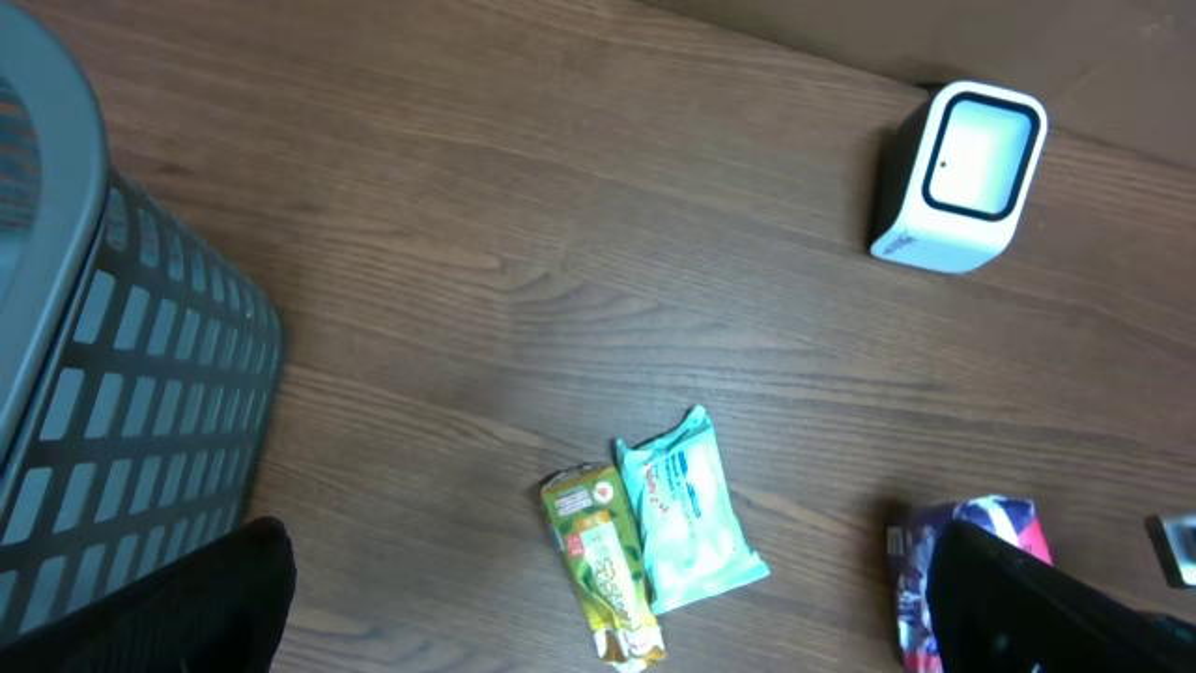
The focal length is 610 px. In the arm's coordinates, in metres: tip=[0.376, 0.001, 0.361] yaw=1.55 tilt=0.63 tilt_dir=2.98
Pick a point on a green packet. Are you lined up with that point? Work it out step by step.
Green packet: at (583, 494)
Going straight down, the gripper lands at: (546, 466)
Gap right in the image: about 0.025 m
Gap up in the image: about -0.017 m
Image right, in the arm's axes = (cos(yaw), sin(yaw)) = (cos(1.55), sin(1.55)) = (0.021, 1.000)
Image up, in the arm's axes = (-sin(yaw), cos(yaw)) = (-1.000, 0.021)
Move = gap right * image right + gap up * image up = 0.025 * (0.021, 1.000) + (-0.017) * (-1.000, 0.021) = (0.018, 0.025) m
New position = tip + move = (0.376, 0.001) + (0.018, 0.025) = (0.394, 0.026) m
Length of the move = sqrt(0.018^2 + 0.025^2) = 0.031 m
Lined up (within 0.02 m)? 0.031 >= 0.02, so no
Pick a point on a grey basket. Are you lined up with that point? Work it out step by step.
Grey basket: at (142, 333)
Going straight down, the gripper lands at: (546, 466)
Gap right in the image: about -0.174 m
Gap up in the image: about 0.059 m
Image right, in the arm's axes = (cos(yaw), sin(yaw)) = (cos(1.55), sin(1.55)) = (0.021, 1.000)
Image up, in the arm's axes = (-sin(yaw), cos(yaw)) = (-1.000, 0.021)
Move = gap right * image right + gap up * image up = -0.174 * (0.021, 1.000) + 0.059 * (-1.000, 0.021) = (-0.063, -0.173) m
New position = tip + move = (0.376, 0.001) + (-0.063, -0.173) = (0.313, -0.172) m
Length of the move = sqrt((-0.063)^2 + (-0.173)^2) = 0.184 m
Lined up (within 0.02 m)? 0.184 >= 0.02, so no
